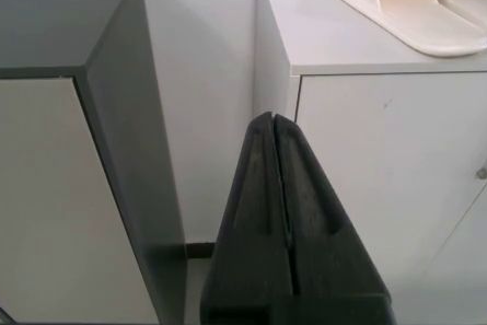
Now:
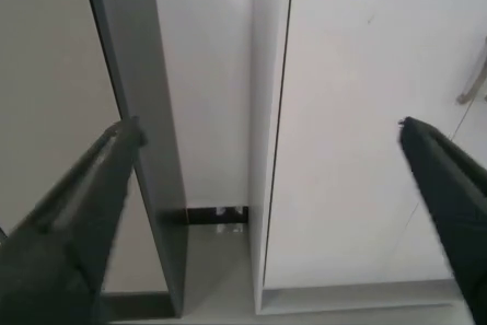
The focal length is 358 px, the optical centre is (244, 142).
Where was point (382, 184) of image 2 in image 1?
[393, 248]
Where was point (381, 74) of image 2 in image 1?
[396, 154]
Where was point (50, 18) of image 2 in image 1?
[33, 107]
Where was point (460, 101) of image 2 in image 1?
[480, 175]
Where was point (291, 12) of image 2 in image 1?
[300, 99]
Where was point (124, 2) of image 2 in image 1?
[115, 75]
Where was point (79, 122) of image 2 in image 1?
[68, 201]
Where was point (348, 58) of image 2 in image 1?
[361, 140]
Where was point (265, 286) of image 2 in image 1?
out of view
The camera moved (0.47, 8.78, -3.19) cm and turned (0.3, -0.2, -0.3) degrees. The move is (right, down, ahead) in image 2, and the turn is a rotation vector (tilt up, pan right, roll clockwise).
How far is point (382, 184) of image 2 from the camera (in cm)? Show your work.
In image 1: (393, 248)
Lens distortion: small
Corrected for the turn = (393, 248) rotated by (-0.3, 0.2, 0.3) degrees = (394, 251)
Disparity in y = 251 - 184 = 67 px
Pixels from centre = 251 - 142 = 109 px
Depth = (focal length * move down - pixels from centre * move ahead) / disparity = (358 * 8.78 - 109 * (-3.19)) / 67 = (3143.24 - (-347.71)) / 67 = 3490.95 / 67 = 52.1 cm
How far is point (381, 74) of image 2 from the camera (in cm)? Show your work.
In image 1: (396, 154)
Lens distortion: small
Corrected for the turn = (396, 154) rotated by (-0.3, 0.2, 0.3) degrees = (397, 157)
Disparity in y = 157 - 74 = 83 px
Pixels from centre = 157 - 142 = 15 px
Depth = (focal length * move down - pixels from centre * move ahead) / disparity = (358 * 8.78 - 15 * (-3.19)) / 83 = (3143.24 - (-47.85)) / 83 = 3191.09 / 83 = 38.4 cm
